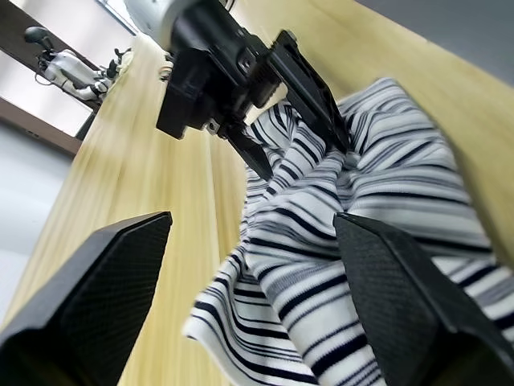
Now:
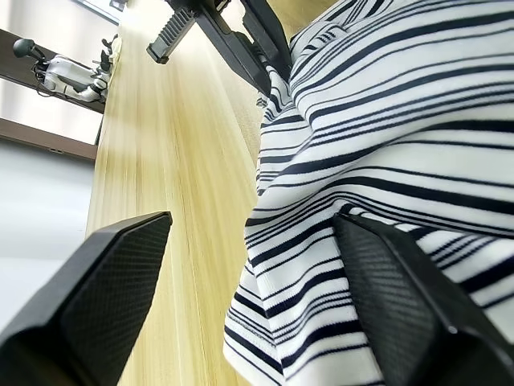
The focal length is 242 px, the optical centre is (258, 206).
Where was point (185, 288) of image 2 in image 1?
hidden
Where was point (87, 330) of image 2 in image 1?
on the gripper
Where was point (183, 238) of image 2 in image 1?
hidden
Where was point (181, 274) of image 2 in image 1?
hidden
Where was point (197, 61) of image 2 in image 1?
hidden
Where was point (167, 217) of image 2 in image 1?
on the gripper
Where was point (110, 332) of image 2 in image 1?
on the gripper
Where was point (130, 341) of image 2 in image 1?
on the gripper
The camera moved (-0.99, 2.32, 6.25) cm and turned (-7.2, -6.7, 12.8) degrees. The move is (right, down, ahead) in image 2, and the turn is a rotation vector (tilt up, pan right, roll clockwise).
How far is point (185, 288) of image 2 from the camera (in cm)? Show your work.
In image 1: hidden, so can't triangulate
Depth ~ 24.0 cm
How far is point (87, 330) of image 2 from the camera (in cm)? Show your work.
In image 1: it moves with the camera, so can't triangulate
Depth ~ 5.4 cm
